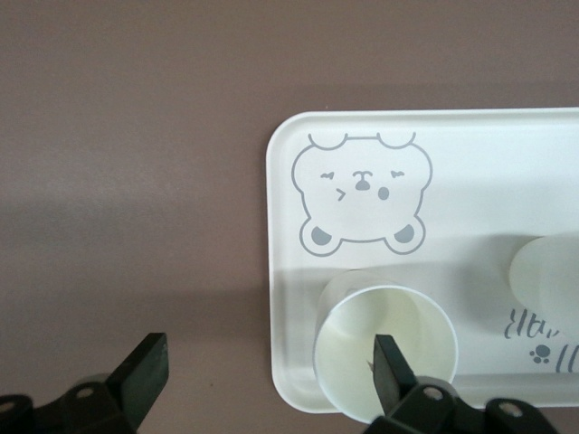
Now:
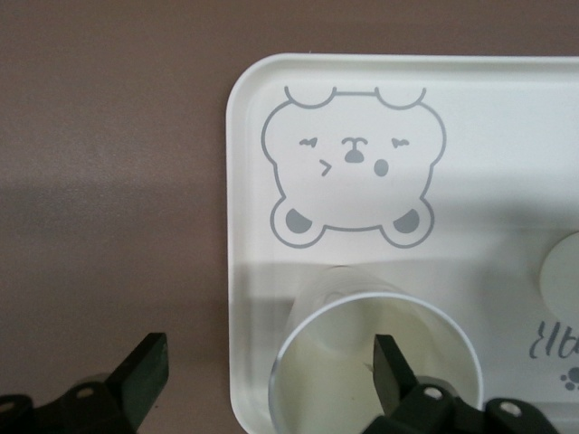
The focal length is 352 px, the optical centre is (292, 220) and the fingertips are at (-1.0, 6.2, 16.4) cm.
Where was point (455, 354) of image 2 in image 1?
[442, 336]
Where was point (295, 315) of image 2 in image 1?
[320, 309]
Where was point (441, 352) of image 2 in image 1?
[432, 333]
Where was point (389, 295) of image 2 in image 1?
[392, 288]
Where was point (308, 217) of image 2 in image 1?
[329, 232]
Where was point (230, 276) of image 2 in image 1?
[270, 280]
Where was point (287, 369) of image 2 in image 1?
[316, 348]
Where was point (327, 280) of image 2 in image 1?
[344, 281]
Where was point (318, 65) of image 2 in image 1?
[334, 119]
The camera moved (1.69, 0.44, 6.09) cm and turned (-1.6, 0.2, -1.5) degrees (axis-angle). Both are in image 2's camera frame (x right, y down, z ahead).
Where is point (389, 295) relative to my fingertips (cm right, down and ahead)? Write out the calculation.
Same point in image 1: (392, 288)
Lens distortion: small
Corrected for the turn = (392, 288) rotated by (1.6, -0.2, 1.5) degrees = (388, 280)
Disparity in y = 280 - 295 = -15 px
Pixels from centre = 280 - 220 = 60 px
Depth = (focal length · move down - pixels from centre · move ahead) / disparity = (352 · 0.44 - 60 · 6.09) / (-15) = (154.88 - 365.4) / (-15) = -210.52 / (-15) = 14.0 cm
Right of the camera = (x - centre x) · depth / focal length = (389 - 292) · 14.0 / 352 = 3.9 cm
Down from the camera = (y - centre y) · depth / focal length = (295 - 220) · 14.0 / 352 = 3.0 cm
Offset = (right, down, depth) - fingertips = (3.9, 3.0, 14.0) - (-1.0, 6.2, 16.4) = (4.9, -3.2, -2.4) cm
Between the fingers? no
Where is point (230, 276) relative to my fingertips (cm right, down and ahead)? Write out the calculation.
Same point in image 1: (270, 280)
Lens distortion: small
Corrected for the turn = (270, 280) rotated by (1.6, -0.2, 1.5) degrees = (267, 269)
Disparity in x = 267 - 230 = 37 px
Pixels from centre = 267 - 292 = -25 px
Depth = (focal length · move right - pixels from centre · move ahead) / disparity = (352 · 1.69 - (-25) · 6.09) / 37 = (594.88 - (-152.25)) / 37 = 747.13 / 37 = 20.2 cm
Right of the camera = (x - centre x) · depth / focal length = (230 - 292) · 20.2 / 352 = -3.6 cm
Down from the camera = (y - centre y) · depth / focal length = (276 - 220) · 20.2 / 352 = 3.2 cm
Offset = (right, down, depth) - fingertips = (-3.6, 3.2, 20.2) - (-1.0, 6.2, 16.4) = (-2.6, -3.0, 3.8) cm
Between the fingers? no
